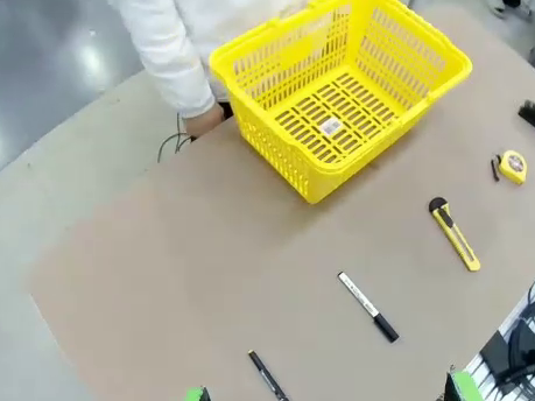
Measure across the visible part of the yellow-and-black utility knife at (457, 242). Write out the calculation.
True size: about 14.5 cm
Edges: (434, 198), (473, 271)
Apparent size = sqrt((473 - 434)^2 + (271 - 198)^2) = 83 px
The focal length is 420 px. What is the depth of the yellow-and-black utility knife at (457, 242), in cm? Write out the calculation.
Distance = focal length * true size / apparent size = 420 * 14.5 / 83 = 73.4 cm
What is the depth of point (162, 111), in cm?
179.5
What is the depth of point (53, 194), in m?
1.605
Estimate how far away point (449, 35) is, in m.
0.870
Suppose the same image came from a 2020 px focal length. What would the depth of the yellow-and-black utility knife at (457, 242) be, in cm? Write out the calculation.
Distance = focal length * true size / apparent size = 2020 * 14.5 / 83 = 352.9 cm
